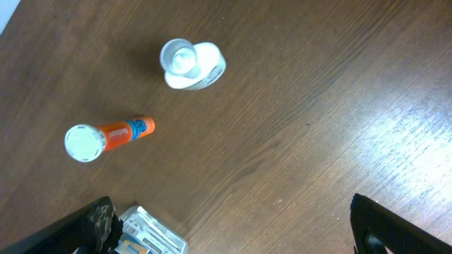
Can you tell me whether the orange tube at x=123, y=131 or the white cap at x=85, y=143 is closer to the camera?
white cap
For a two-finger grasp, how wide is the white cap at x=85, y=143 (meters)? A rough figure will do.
0.04
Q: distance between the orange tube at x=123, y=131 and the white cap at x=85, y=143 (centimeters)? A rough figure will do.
5
